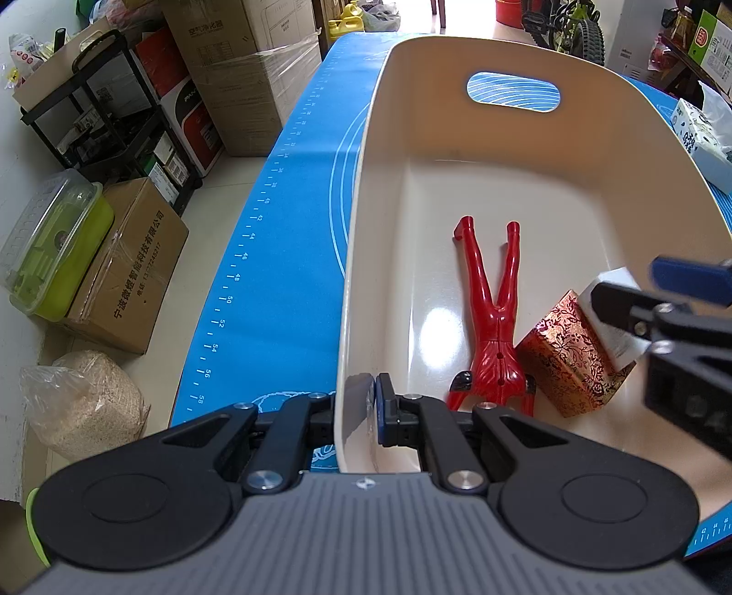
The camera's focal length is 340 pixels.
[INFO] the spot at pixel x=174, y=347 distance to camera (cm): 71
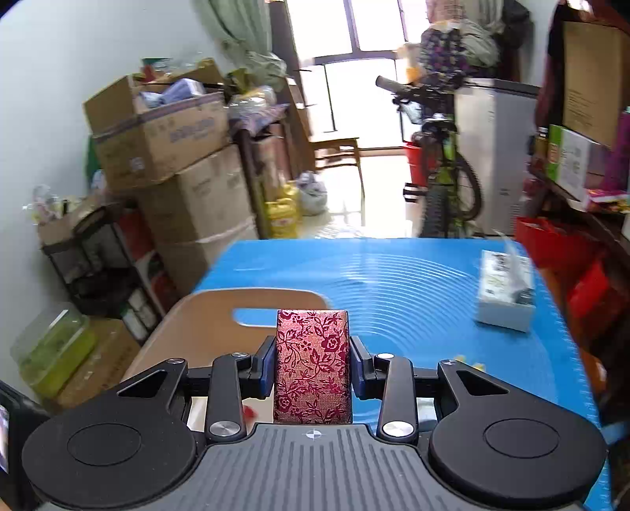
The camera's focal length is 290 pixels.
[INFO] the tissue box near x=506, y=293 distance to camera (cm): 35
